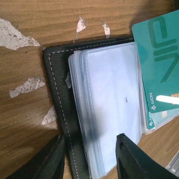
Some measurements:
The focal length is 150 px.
The gap between the jaw tips and the held card at (x=172, y=63) is about 9.7 centimeters.
